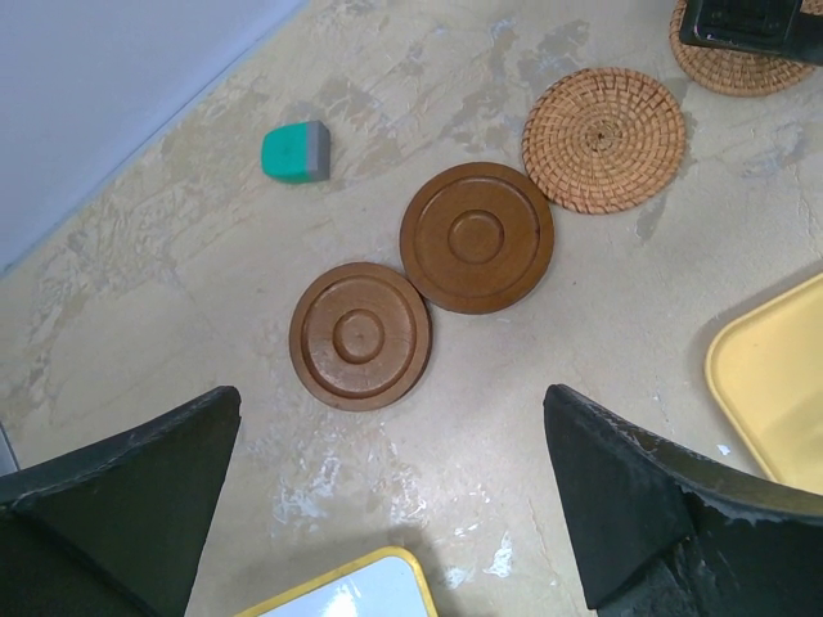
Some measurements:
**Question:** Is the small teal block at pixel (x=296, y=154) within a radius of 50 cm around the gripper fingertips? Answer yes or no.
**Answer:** yes

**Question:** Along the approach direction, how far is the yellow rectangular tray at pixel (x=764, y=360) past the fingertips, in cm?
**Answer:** 9.9

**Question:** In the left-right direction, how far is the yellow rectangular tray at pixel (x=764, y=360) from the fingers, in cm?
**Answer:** right: 22.1

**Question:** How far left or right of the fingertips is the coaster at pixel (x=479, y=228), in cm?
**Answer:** right: 5.3

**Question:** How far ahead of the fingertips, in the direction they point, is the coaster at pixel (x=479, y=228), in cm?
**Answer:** 20.3

